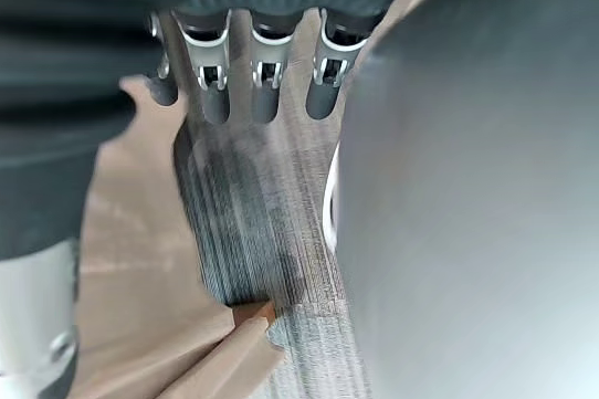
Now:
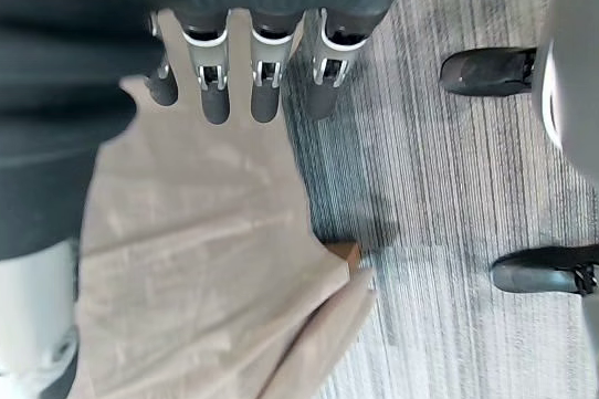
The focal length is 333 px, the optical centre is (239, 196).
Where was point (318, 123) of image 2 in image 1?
[232, 188]
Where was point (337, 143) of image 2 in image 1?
[248, 205]
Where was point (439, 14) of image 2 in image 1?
hidden
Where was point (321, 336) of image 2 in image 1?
[192, 382]
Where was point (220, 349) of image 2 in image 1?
hidden
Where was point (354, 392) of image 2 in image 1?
out of view
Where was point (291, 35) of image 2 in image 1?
on the gripper
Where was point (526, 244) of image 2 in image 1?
hidden
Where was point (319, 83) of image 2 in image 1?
on the gripper
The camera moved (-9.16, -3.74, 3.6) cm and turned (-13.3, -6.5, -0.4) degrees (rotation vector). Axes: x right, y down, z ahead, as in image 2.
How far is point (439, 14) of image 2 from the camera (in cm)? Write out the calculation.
Match in image 1: hidden, so can't triangulate
Depth by eye ≈ 50.5 cm
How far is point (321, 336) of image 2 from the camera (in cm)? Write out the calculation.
Match in image 1: (192, 382)
Lens distortion: small
Corrected for the turn = (192, 382) rotated by (13.3, 6.5, 0.4) degrees = (232, 289)
Disparity in x = 232 − 321 = -89 px
Pixels from centre = 232 − 239 = -7 px
Depth = (focal length × move right − pixels from centre × move ahead) ÷ disparity = (333 × (-9.16) − (-7) × 3.6) ÷ (-89) = (-3050.28 − (-25.2)) ÷ (-89) = -3025.08 ÷ (-89) = 34.0 cm
